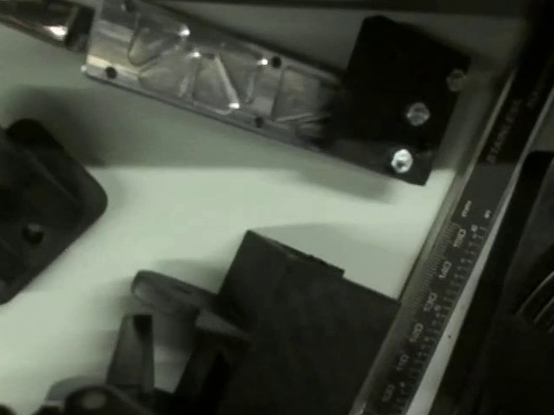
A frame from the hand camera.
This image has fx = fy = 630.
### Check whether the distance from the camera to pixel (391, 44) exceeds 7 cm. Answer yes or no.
yes

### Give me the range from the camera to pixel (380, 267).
approximately 19 cm

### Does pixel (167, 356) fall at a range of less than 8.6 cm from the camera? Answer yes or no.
no

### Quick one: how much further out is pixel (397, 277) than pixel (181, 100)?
approximately 4 cm

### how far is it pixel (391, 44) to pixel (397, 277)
approximately 7 cm

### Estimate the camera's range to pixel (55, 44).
approximately 15 cm

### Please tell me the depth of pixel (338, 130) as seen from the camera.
approximately 17 cm

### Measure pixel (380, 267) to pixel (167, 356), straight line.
approximately 7 cm

